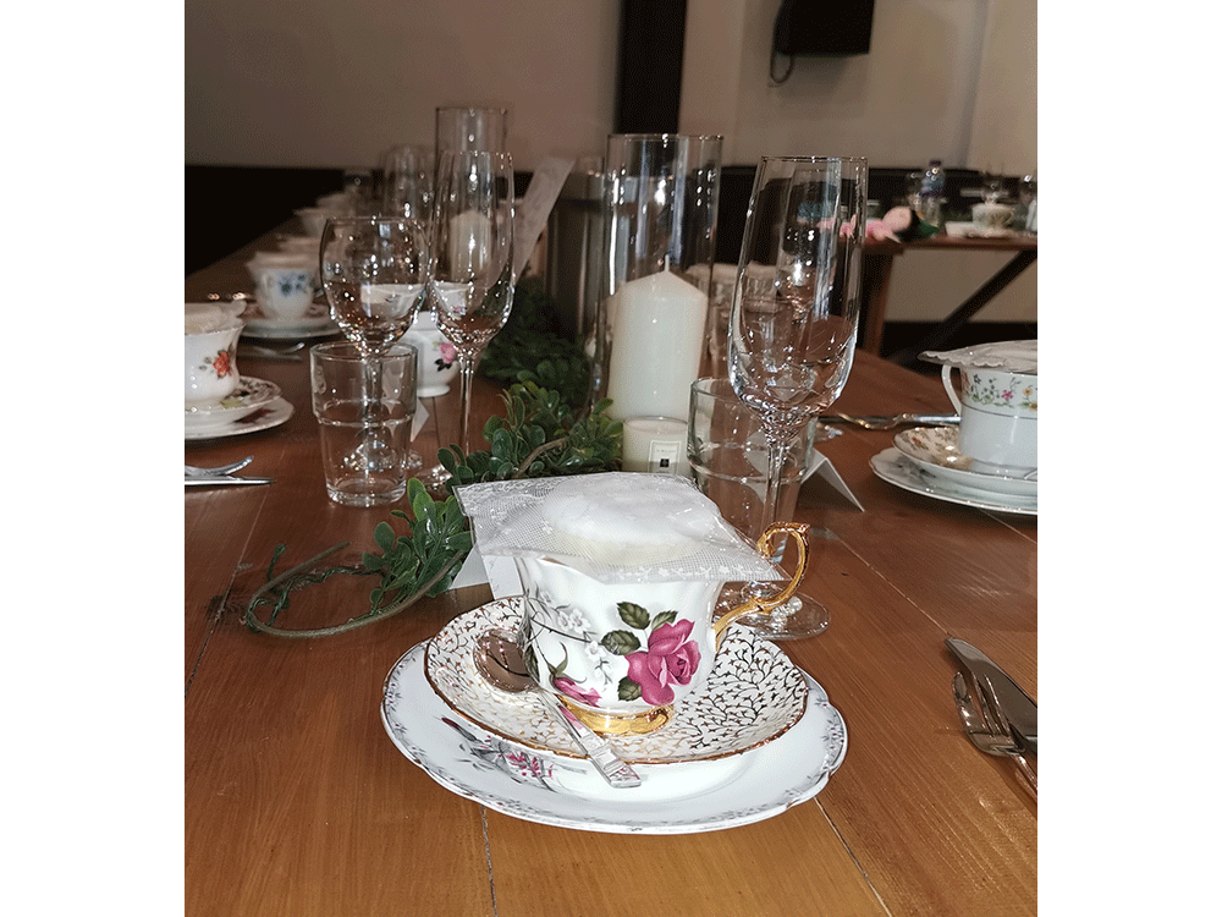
Give the true size of the wine glass located at x=794, y=322 along its longest axis. (Unit: inches) Round it. 9 inches
Whats the length of the patterned saucer located at x=697, y=721
(Unit: inches) Round it. 6 inches
Whats the length of the white china plate located at x=583, y=783
(Unit: inches) Round it. 6 inches
what depth is the white teacup located at x=627, y=640 at
(Unit: inches) Round it. 24 inches
how long is the white teacup located at x=627, y=640 actually, not in the image
(Unit: inches) Round it. 4 inches
Tell me the distance from the viewpoint to the patterned saucer located at x=697, y=721. (Unit: inches) Round it. 25 inches
